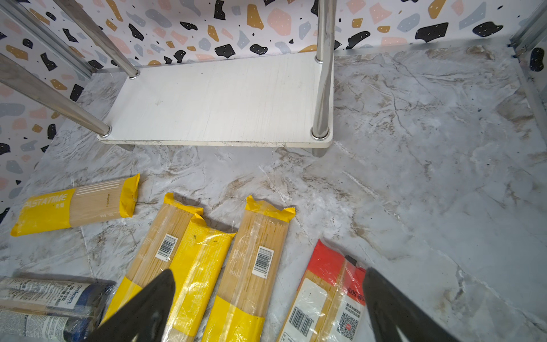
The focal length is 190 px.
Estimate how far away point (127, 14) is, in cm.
49.8
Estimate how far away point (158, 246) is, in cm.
33.8
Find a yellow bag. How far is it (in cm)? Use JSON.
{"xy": [105, 201], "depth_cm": 40.0}
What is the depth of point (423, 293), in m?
0.260
